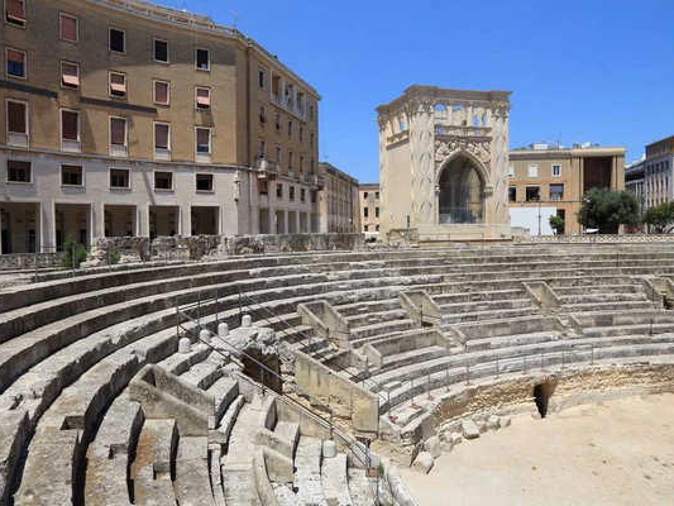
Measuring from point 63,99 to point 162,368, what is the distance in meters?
22.3

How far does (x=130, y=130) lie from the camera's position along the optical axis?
27.9 m

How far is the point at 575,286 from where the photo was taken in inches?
783

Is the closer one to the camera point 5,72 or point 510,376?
point 510,376

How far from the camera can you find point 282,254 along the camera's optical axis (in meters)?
18.8

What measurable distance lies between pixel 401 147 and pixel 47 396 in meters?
28.5

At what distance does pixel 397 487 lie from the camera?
847 cm

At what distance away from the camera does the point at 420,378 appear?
13693 mm

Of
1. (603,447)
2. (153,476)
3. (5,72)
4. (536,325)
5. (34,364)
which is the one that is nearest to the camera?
(153,476)

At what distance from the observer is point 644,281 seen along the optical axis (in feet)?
66.0

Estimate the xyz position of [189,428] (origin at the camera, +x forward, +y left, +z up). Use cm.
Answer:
(689, 184, -218)

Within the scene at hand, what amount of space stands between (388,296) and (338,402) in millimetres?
6434

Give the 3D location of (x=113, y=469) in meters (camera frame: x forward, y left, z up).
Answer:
(5.00, 2.02, -1.96)

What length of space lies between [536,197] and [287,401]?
51317 mm

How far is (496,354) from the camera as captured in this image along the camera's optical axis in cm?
1550

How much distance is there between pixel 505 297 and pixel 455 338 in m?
3.67

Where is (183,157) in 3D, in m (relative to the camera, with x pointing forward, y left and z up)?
(29.52, 8.15, 5.08)

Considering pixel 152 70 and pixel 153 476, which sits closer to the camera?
pixel 153 476

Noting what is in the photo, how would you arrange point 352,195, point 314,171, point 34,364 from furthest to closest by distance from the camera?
point 352,195 > point 314,171 > point 34,364

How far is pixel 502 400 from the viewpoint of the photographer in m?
14.3

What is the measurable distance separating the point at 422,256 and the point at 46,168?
17.4 meters

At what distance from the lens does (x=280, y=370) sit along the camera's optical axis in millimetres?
11834

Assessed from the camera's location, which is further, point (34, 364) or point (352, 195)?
point (352, 195)
